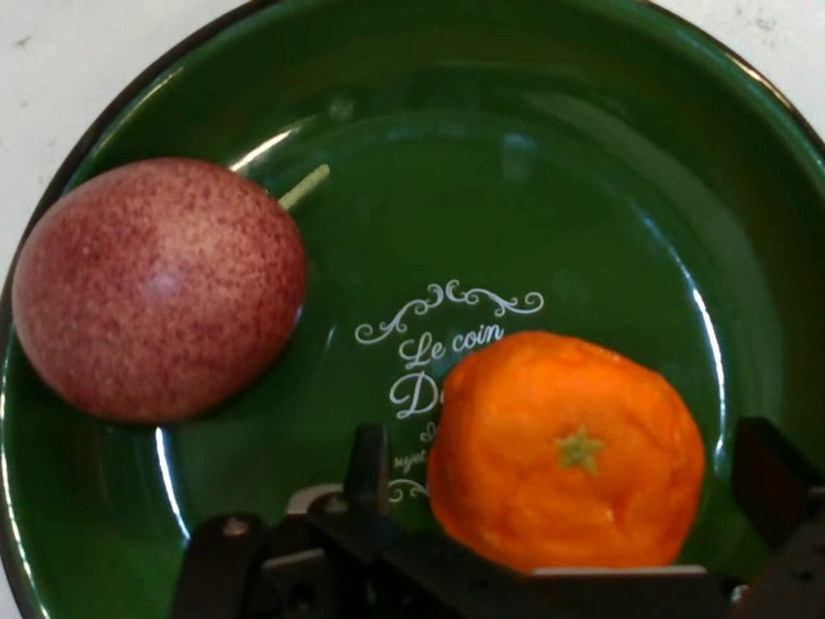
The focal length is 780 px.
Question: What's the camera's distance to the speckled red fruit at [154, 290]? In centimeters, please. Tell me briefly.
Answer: The speckled red fruit at [154, 290] sits 16.3 centimeters from the camera.

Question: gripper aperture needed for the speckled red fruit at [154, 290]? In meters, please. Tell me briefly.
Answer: The physical width of the speckled red fruit at [154, 290] comes out to 0.066 meters.

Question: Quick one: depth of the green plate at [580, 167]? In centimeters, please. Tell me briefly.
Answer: Relative to the camera, the green plate at [580, 167] sits at a depth of 22.7 centimeters.

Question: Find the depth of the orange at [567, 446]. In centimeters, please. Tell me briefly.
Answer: The orange at [567, 446] appears at a camera distance of 16.9 centimeters.

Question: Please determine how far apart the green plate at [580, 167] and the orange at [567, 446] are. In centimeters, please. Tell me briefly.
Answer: The estimated distance from the orange at [567, 446] to the green plate at [580, 167] is 9.3 centimeters.

